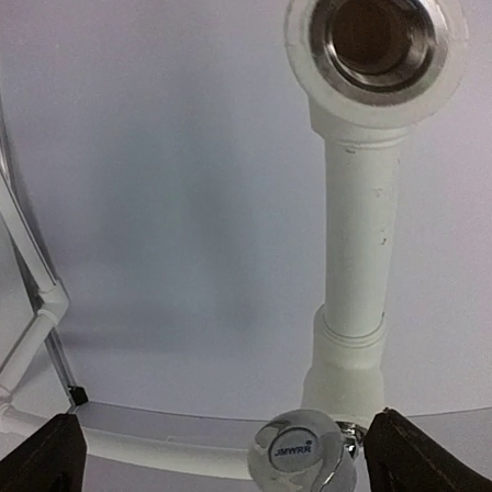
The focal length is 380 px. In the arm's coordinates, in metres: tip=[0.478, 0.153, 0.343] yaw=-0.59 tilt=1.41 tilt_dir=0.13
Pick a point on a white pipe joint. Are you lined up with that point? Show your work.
White pipe joint: at (354, 367)
Spot straight below the gripper: left of the picture
Gap right in the picture ≈ 0.060 m
Gap up in the picture ≈ 0.014 m
Picture right, in the arm's axes = (cos(yaw), sin(yaw)) = (cos(-0.59), sin(-0.59)) = (0.831, -0.556)
Picture up, in the arm's axes = (-sin(yaw), cos(yaw)) = (0.556, 0.831)
Move = gap right × picture right + gap up × picture up = 0.060 × (0.831, -0.556) + 0.014 × (0.556, 0.831) = (0.058, -0.022) m
Target = tip + move = (0.478, 0.153) + (0.058, -0.022) = (0.536, 0.131) m
Length of the move = √(0.058² + (-0.022)²) = 0.062 m
Lined up (within 0.02 m)? 0.062 ≥ 0.02, so no
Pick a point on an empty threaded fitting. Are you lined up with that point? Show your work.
Empty threaded fitting: at (387, 32)
Spot straight below the gripper: left of the picture
Gap right in the picture ≈ -0.045 m, ignoring height (the point only appears right of the landing spot because of the viewpoint)
Gap up in the picture ≈ 0.084 m
Picture right, in the arm's axes = (cos(yaw), sin(yaw)) = (cos(-0.59), sin(-0.59)) = (0.831, -0.556)
Picture up, in the arm's axes = (-sin(yaw), cos(yaw)) = (0.556, 0.831)
Move = gap right × picture right + gap up × picture up = -0.045 × (0.831, -0.556) + 0.084 × (0.556, 0.831) = (0.009, 0.095) m
Target = tip + move = (0.478, 0.153) + (0.009, 0.095) = (0.487, 0.248) m
Length of the move = √(0.009² + 0.095²) = 0.095 m
Lined up (within 0.02 m)? 0.095 ≥ 0.02, so no
